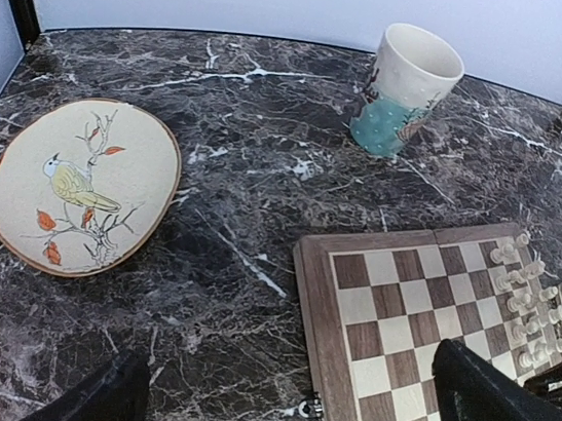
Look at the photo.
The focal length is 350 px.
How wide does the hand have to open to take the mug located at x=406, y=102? 7.5 cm
